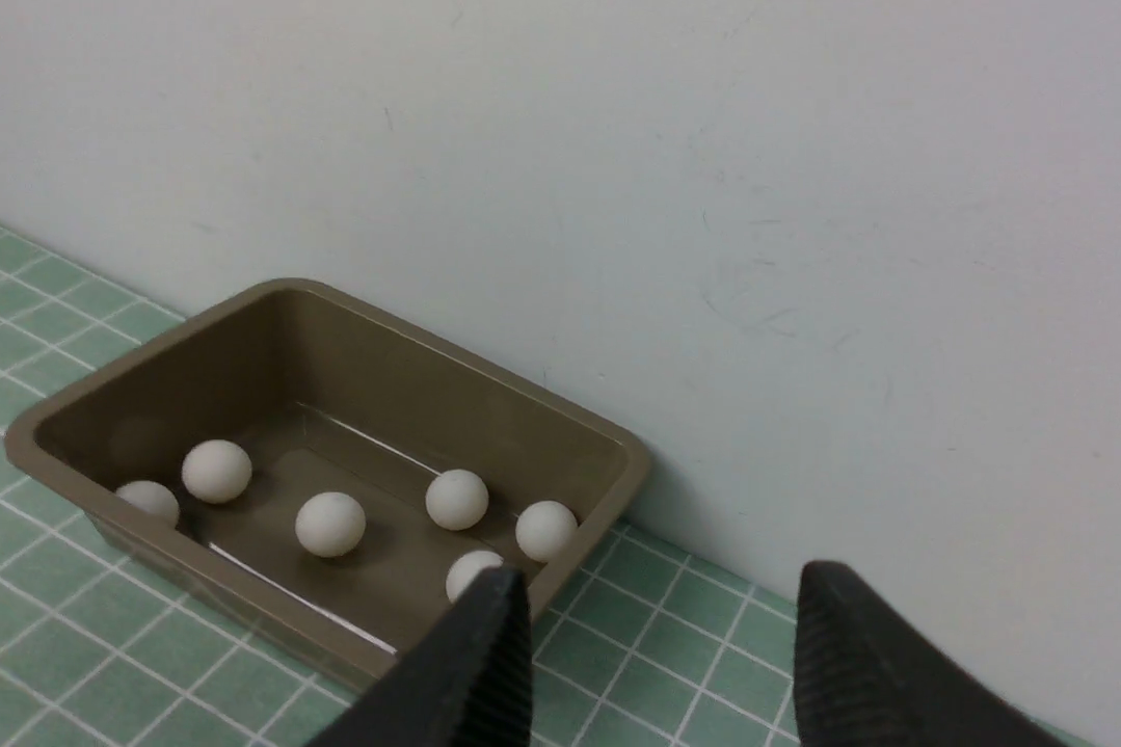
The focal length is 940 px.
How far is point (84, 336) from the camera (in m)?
0.70
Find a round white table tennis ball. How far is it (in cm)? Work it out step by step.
Location: (330, 516)
Edges: (330, 491), (330, 557)
Apparent size = 557 - 491 = 66 px
Actual size ≈ 4.0 cm
Distance = focal length × actual size / apparent size = 940 × 4.0 / 66 = 57.0 cm
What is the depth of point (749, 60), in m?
0.46
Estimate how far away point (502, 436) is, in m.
0.63
